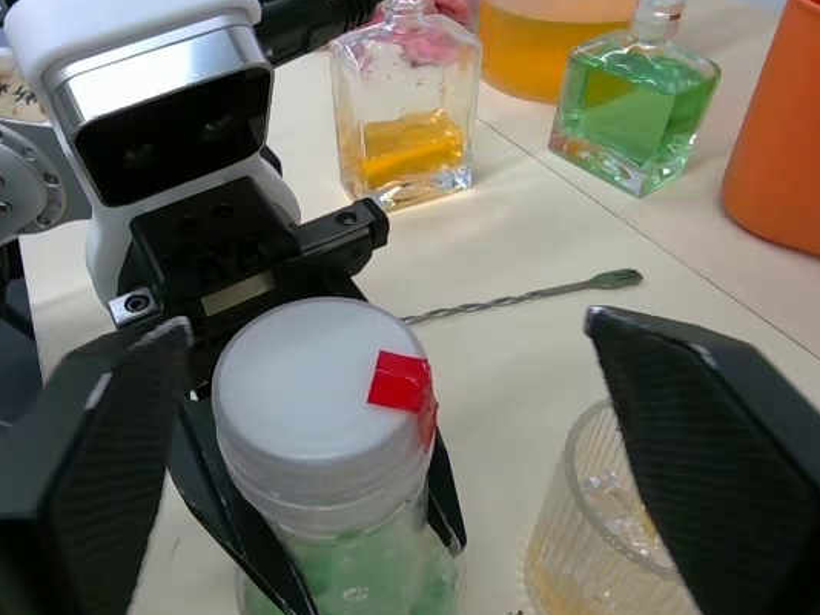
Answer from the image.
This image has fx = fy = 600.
Roughly where is the green square bottle relative to the camera, in inches? Use x right, y down, z forward for the axes and give x, y, z.
8.1, -5.1, 15.6
